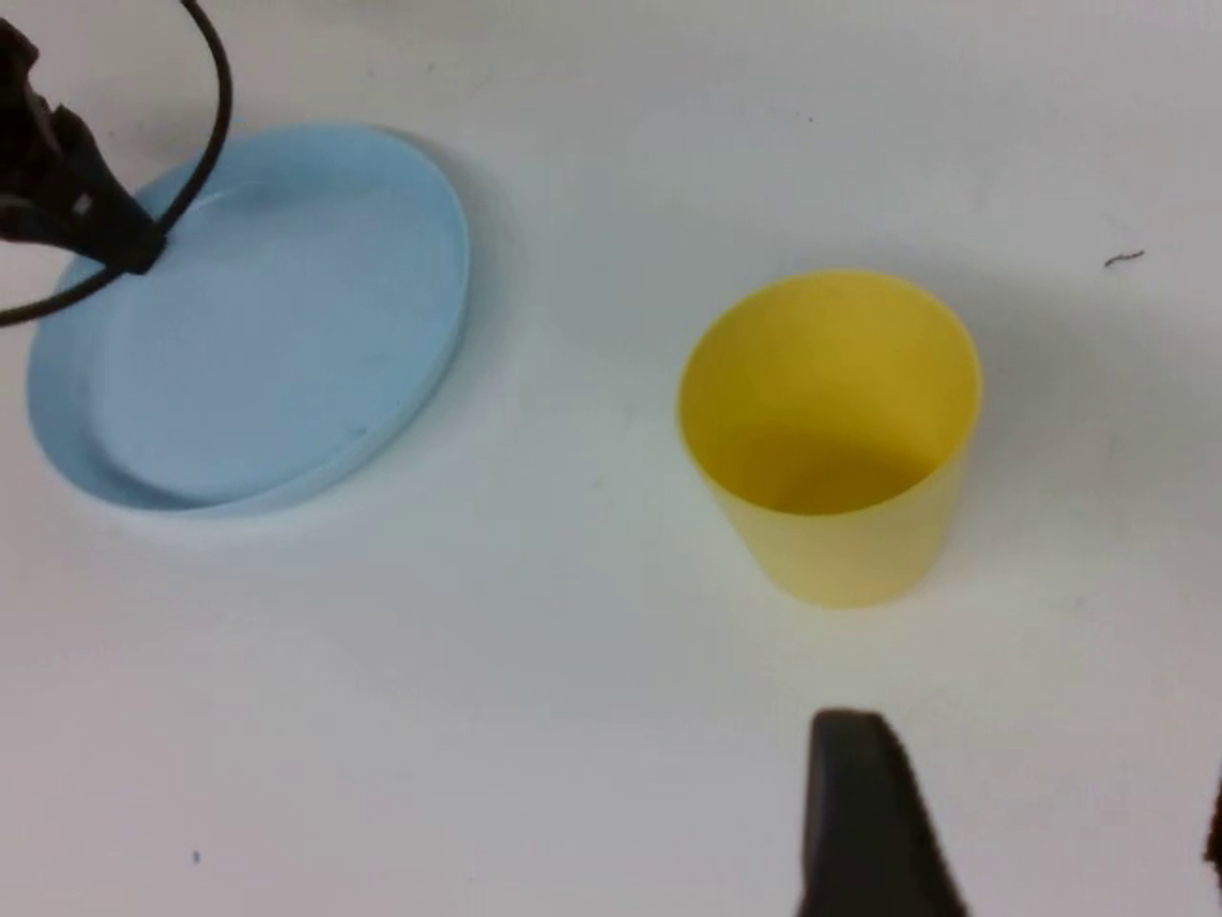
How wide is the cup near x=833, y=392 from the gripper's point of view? 3.1 in
